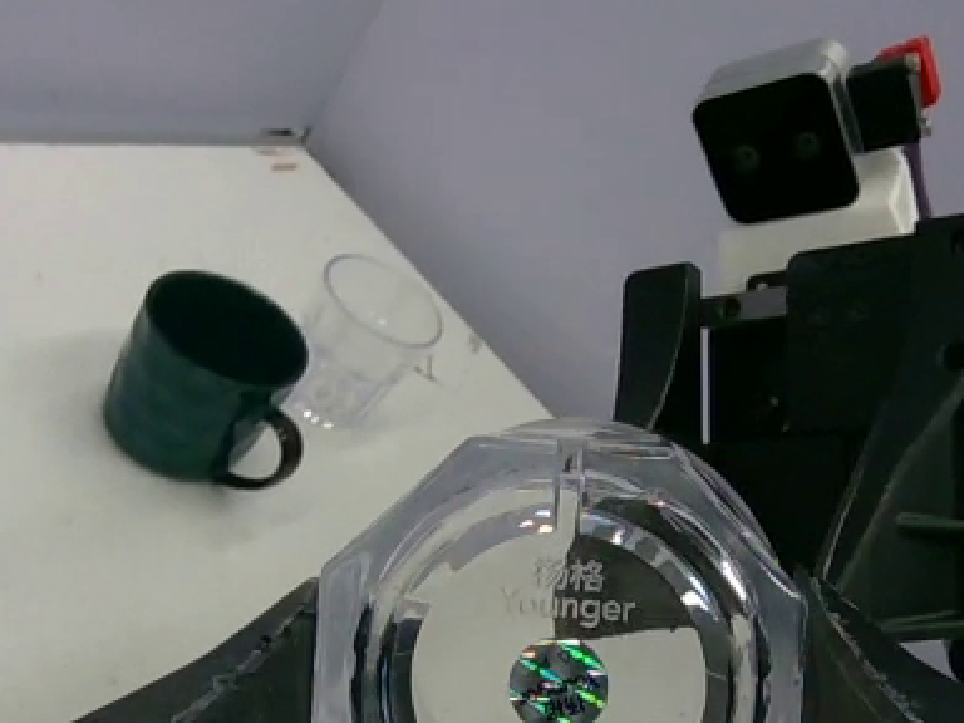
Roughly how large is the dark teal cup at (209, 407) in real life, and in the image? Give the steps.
True size ≈ 11.1 cm
Edges: (186, 477), (249, 289)
Size in pixels = √((249 - 186)² + (477 - 289)²) = 198 px
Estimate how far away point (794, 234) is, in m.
0.281
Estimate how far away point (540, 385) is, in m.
0.895
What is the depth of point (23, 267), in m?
0.571
